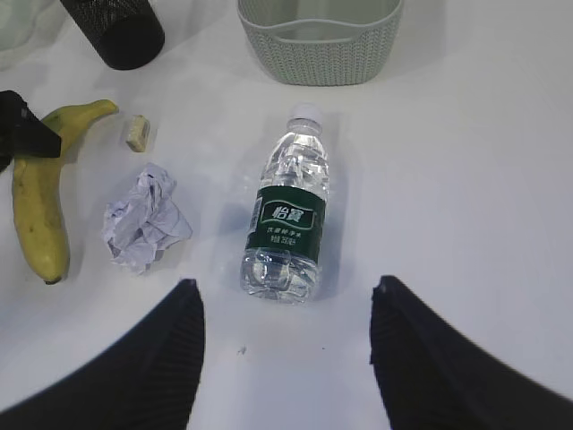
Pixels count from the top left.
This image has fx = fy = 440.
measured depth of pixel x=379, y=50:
403 millimeters
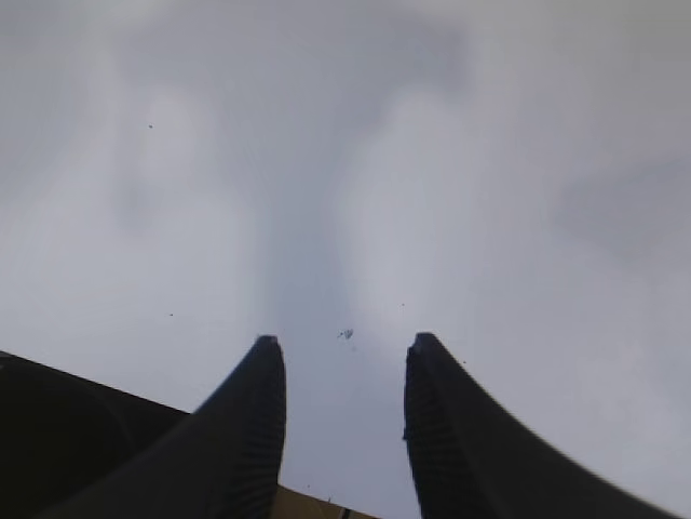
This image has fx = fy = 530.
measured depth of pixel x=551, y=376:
292 millimeters
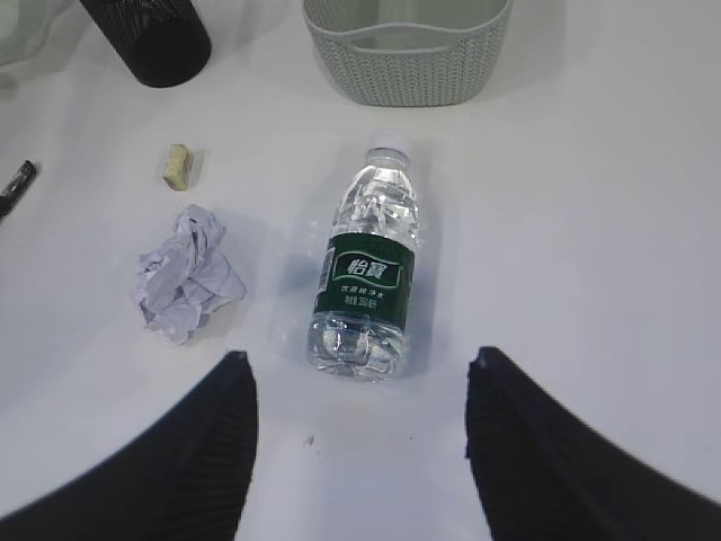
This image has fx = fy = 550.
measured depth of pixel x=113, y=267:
441 millimeters
